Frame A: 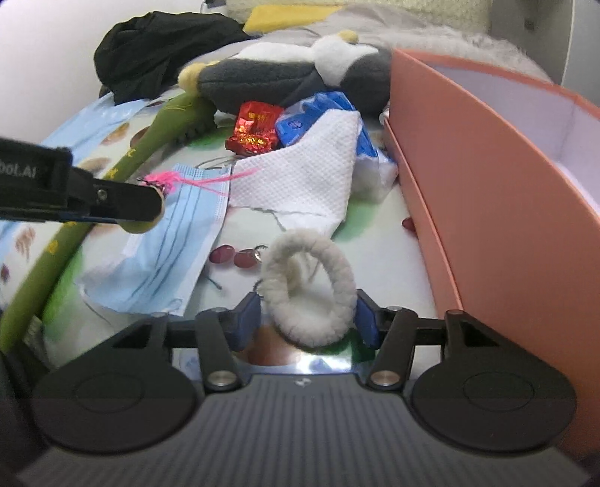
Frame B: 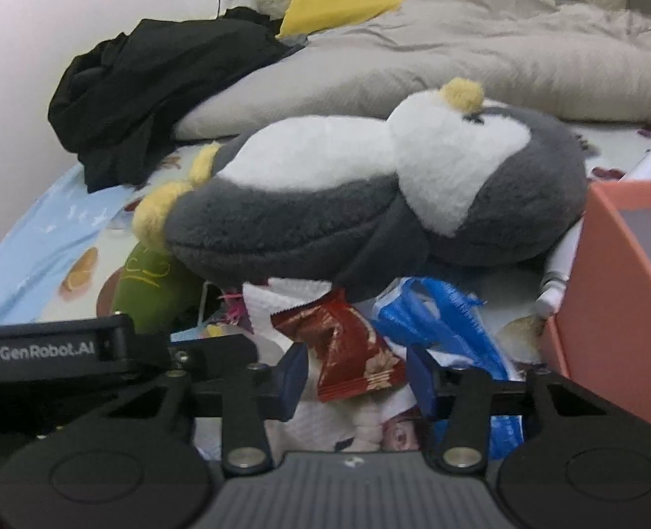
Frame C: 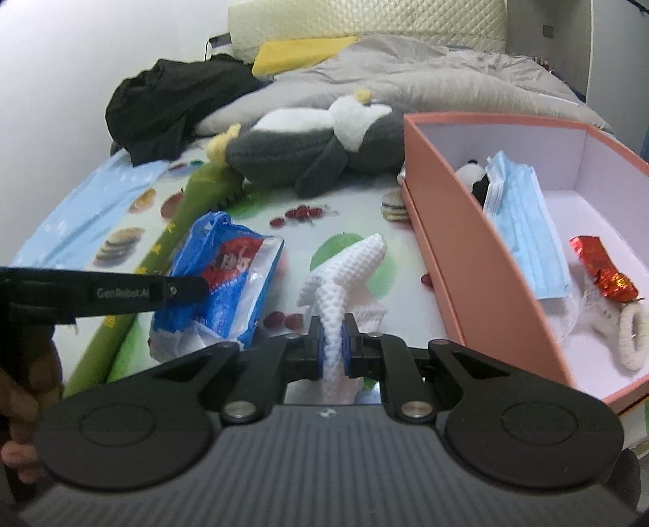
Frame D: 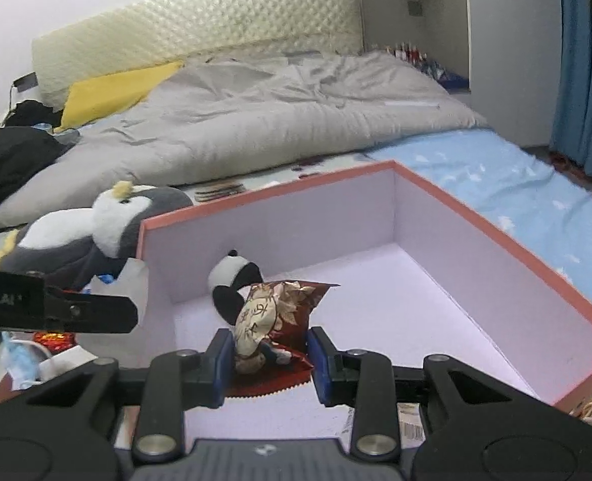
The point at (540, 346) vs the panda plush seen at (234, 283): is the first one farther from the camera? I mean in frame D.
no

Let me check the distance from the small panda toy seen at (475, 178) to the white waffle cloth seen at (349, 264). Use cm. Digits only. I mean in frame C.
25.0

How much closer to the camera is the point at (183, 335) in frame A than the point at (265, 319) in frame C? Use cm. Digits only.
19.2

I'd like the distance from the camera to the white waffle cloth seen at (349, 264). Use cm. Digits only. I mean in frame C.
16.2

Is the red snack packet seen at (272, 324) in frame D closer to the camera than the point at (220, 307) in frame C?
yes

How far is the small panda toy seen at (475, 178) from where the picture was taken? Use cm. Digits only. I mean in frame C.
32.6

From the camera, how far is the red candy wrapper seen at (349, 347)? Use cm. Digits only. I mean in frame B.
16.9

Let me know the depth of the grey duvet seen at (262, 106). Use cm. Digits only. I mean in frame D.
80.9

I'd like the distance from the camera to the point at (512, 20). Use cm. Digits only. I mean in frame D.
149.1

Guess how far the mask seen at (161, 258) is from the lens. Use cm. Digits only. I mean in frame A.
20.6

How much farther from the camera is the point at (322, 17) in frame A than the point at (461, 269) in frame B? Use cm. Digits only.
104.2

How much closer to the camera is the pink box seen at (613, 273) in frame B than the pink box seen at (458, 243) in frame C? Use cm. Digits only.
9.0

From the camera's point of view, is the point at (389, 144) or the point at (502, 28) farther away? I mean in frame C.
point at (502, 28)

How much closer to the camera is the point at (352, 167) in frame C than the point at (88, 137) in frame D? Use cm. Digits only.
55.4

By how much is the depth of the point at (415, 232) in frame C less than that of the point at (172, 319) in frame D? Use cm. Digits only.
6.6

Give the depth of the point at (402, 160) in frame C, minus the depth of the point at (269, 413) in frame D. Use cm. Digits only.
10.6

